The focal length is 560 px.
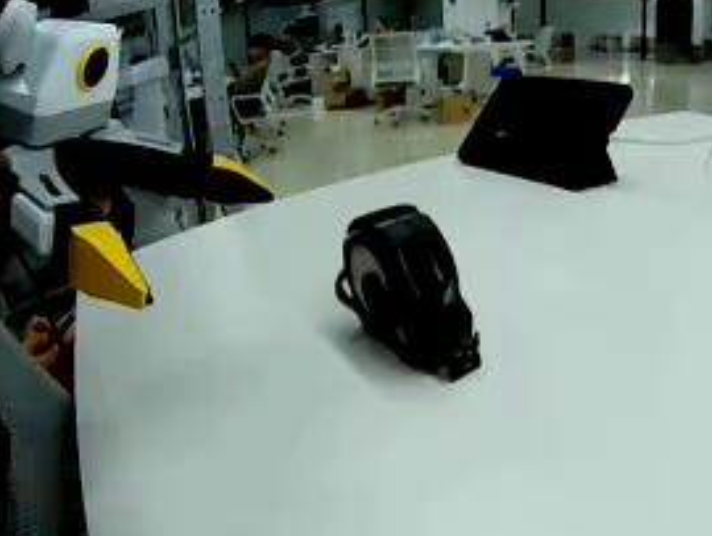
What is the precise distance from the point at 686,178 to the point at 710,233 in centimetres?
18.7

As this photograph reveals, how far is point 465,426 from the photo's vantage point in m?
0.278

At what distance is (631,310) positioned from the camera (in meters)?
0.347

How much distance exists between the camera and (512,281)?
1.358 feet

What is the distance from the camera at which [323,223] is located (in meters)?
0.611

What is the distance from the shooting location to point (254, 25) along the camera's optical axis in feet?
18.464

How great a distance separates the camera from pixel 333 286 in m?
0.462

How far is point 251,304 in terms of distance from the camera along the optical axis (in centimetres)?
45.5

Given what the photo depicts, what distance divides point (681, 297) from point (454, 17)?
5452 mm

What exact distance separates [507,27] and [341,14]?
177.5 centimetres

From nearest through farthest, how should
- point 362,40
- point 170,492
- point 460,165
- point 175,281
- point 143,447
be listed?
point 170,492 < point 143,447 < point 175,281 < point 460,165 < point 362,40

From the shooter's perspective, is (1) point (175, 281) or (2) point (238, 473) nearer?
(2) point (238, 473)

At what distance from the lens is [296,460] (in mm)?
278

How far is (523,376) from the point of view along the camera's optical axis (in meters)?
0.306

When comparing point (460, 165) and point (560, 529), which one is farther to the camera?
point (460, 165)

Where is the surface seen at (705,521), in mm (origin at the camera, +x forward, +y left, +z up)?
(184, -140, -110)

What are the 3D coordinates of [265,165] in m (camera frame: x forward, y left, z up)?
(3.987, 0.681, 0.729)

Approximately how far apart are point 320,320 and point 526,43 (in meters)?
4.965

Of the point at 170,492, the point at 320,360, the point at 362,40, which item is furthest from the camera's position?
the point at 362,40

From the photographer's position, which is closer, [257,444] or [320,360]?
[257,444]

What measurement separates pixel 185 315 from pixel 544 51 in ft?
16.087

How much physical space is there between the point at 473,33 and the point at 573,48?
1011mm

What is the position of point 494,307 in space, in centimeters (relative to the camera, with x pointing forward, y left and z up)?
(38.3, -9.7, -2.8)
